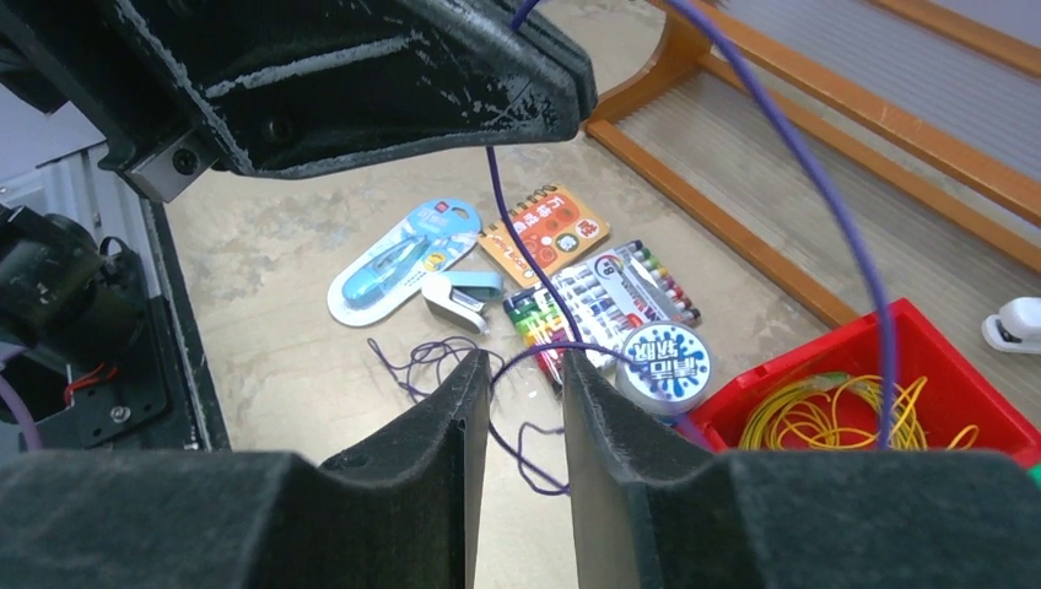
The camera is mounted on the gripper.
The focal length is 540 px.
Prompt: Estimate the stapler @ (457,291)'s real width, not how big it looks in the image.
Response: 58 millimetres

Prompt: Which of the round tin @ (663,381) and the marker pack @ (619,288) is the camera farther from?
Response: the marker pack

Prompt: Please tell me the depth of the stapler @ (457,291) as seen from the camera.
Response: 462 millimetres

